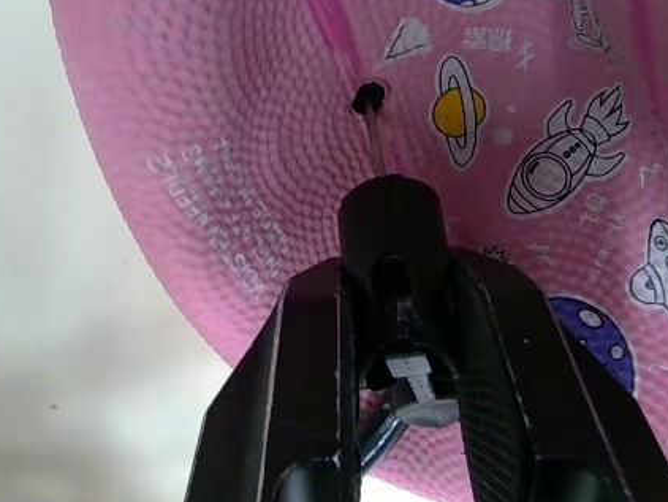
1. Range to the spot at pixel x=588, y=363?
3 inches
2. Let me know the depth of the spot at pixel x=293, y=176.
4 inches
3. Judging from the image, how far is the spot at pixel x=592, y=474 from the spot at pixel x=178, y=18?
3 inches
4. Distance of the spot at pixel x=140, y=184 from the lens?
4 inches
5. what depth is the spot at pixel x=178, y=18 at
3 inches
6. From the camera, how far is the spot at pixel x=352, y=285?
3 inches
